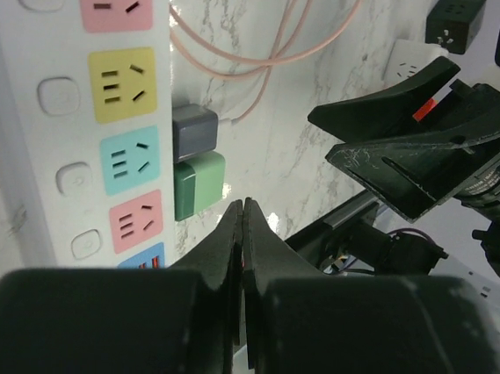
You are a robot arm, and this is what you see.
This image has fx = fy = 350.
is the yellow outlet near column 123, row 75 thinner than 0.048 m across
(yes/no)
Yes

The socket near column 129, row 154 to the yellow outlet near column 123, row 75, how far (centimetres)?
4.3 cm

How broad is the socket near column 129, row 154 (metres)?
0.033 m

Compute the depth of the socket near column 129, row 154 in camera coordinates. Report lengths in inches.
7.3 in

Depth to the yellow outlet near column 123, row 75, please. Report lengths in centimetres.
16.5 cm

